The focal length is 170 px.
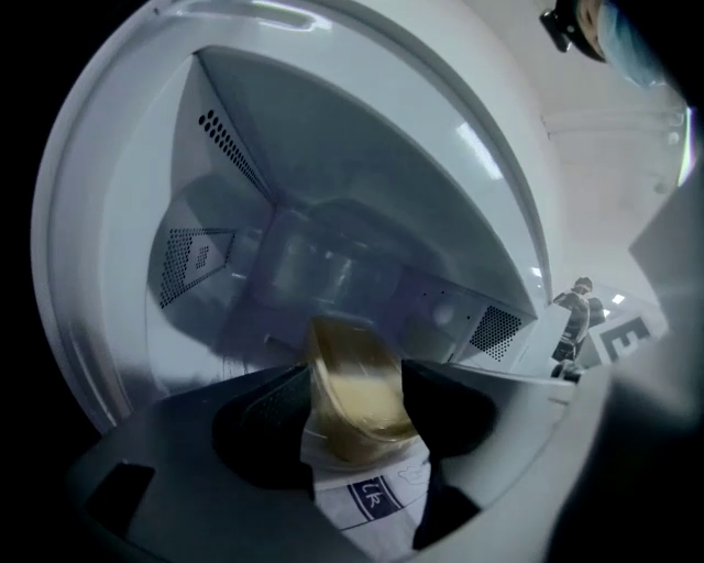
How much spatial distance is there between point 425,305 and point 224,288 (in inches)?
12.22

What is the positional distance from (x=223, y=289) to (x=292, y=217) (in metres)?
0.15

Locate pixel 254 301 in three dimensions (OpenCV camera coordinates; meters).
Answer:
(-0.164, 0.036, 0.253)

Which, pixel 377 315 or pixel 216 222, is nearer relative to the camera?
pixel 216 222

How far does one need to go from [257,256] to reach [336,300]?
0.17 m

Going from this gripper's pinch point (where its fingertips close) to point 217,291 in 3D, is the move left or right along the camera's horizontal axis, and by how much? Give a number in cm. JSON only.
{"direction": "left", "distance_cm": 17.5}

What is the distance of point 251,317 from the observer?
21.8 cm

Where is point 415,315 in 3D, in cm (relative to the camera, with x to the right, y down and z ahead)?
(11.3, 6.3, 28.8)

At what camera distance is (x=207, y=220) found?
0.10 metres

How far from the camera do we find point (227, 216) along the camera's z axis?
12.8 centimetres

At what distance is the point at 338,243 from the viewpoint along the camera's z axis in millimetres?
301

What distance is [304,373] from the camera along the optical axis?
79 millimetres

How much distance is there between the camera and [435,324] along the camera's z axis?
0.801ft

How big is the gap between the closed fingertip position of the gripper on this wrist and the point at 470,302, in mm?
185

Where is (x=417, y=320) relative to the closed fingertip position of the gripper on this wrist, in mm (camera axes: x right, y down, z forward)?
(106, 18, 169)

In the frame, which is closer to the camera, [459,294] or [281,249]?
[459,294]

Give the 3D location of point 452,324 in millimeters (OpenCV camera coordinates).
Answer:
(146, 66, 219)

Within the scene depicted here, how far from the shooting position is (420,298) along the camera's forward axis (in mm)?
289

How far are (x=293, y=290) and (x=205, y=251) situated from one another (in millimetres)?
182

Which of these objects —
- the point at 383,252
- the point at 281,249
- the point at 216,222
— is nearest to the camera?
the point at 216,222

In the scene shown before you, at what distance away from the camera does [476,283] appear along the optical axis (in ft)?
0.61

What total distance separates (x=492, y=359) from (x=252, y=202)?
1.065 feet

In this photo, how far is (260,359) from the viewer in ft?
0.53

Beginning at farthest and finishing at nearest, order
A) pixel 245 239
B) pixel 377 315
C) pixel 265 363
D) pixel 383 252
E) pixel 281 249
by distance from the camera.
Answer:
pixel 377 315 > pixel 383 252 > pixel 281 249 > pixel 245 239 > pixel 265 363

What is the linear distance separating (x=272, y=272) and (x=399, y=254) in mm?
222

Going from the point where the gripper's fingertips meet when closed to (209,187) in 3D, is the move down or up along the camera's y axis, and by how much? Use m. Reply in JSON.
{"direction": "up", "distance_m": 0.107}

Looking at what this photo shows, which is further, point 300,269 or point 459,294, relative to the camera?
point 300,269
